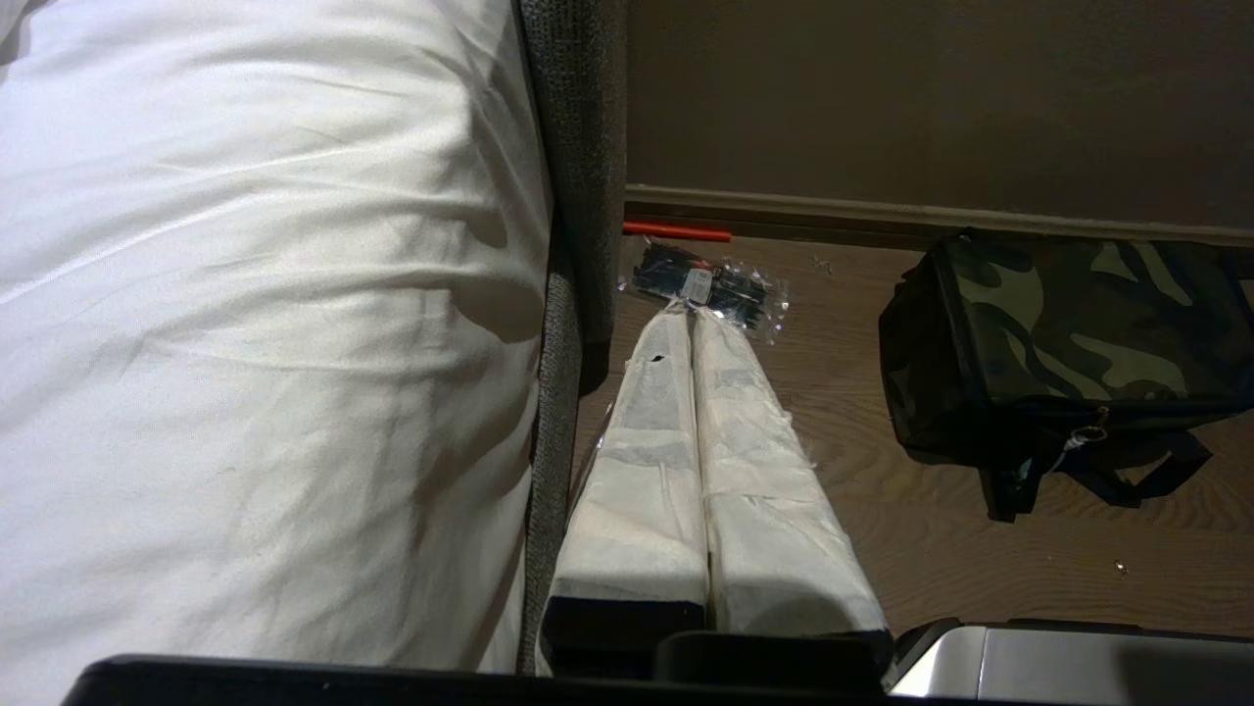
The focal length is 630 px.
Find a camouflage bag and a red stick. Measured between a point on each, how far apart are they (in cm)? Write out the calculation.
Camouflage bag: at (1069, 341), depth ≈ 64.7 cm
Red stick: at (651, 228), depth ≈ 90.8 cm
Gap across the image ≈ 45.7 cm
Depth gap = 90.8 − 64.7 = 26.1 cm
Distance = √(gap across the image² + depth gap²) = √(45.7² + 26.1²) = 52.6 cm
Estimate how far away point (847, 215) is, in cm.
86.3
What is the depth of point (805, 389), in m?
0.823
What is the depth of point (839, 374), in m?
0.832
